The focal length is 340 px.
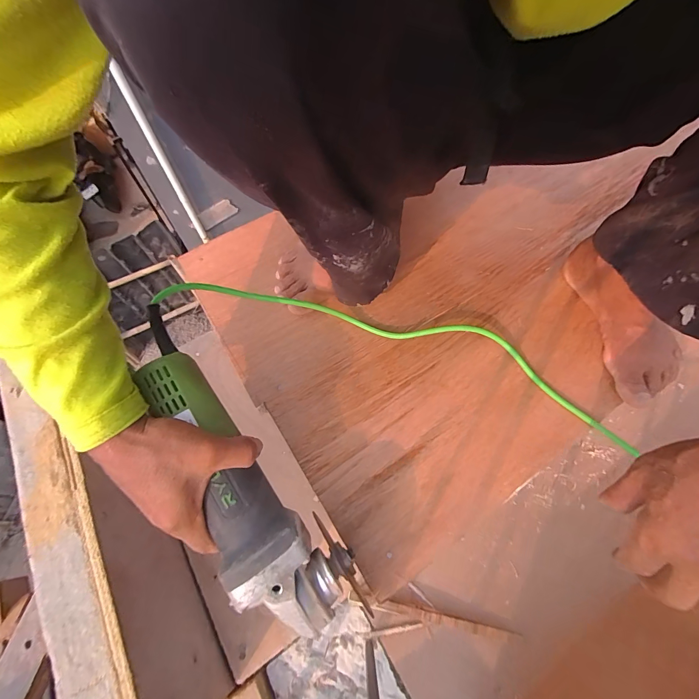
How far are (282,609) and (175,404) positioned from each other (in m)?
0.182

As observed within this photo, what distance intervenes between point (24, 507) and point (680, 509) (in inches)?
22.18

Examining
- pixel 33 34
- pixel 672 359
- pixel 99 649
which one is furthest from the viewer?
pixel 672 359

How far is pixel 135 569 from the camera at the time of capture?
0.392m

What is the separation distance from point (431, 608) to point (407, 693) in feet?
0.333

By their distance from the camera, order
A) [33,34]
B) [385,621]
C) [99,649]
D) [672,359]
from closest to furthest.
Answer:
1. [33,34]
2. [99,649]
3. [672,359]
4. [385,621]

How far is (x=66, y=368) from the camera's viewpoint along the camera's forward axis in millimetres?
227

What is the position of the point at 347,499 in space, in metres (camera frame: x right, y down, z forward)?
(-0.002, 0.153, 0.348)

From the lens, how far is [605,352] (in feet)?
1.356

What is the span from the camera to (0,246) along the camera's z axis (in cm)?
20.3

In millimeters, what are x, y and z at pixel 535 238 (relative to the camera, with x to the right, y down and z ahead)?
(284, -170, 520)

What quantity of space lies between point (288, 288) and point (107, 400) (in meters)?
0.266

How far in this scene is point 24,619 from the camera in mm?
437

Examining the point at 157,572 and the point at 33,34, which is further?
the point at 157,572

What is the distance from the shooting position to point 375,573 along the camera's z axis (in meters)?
0.319

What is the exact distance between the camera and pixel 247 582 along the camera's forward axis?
255 mm

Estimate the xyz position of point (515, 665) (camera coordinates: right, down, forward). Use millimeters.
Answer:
(206, 393, 422)

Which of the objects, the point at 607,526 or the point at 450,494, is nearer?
the point at 450,494

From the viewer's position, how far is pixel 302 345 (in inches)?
17.04

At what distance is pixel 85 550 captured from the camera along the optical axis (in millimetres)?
335

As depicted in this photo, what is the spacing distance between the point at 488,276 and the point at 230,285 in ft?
1.211

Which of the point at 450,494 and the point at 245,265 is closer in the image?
the point at 450,494

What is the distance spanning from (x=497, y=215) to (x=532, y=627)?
585mm
